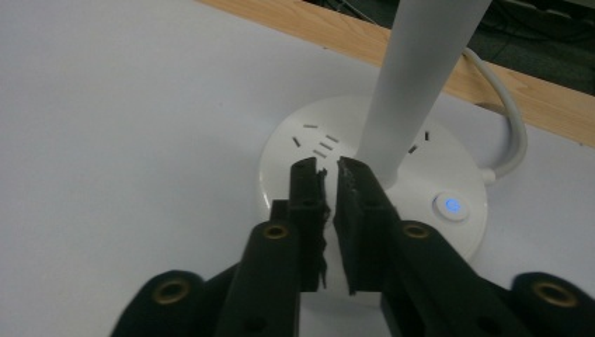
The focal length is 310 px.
Query: Need depth of the small button from the camera. Round it.
Result: approximately 6in
